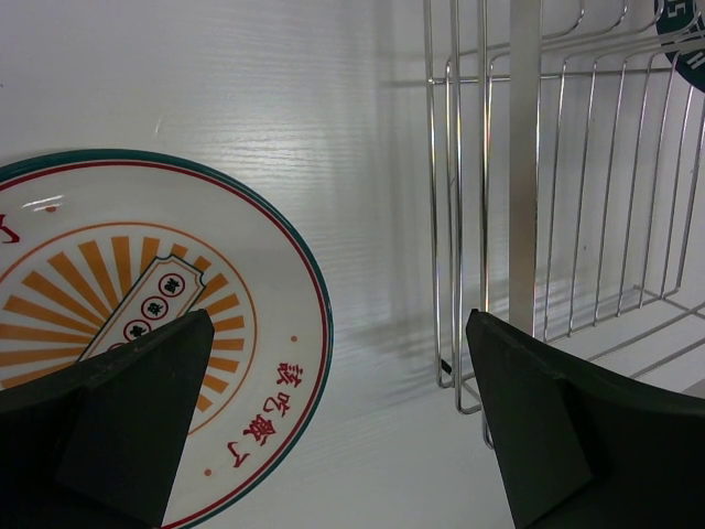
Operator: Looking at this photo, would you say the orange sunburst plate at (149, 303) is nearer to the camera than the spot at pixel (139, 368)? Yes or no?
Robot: No
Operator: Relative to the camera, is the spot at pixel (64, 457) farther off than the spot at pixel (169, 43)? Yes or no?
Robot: No
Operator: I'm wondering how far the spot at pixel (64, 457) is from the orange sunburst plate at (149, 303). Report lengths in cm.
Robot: Approximately 14.9 centimeters
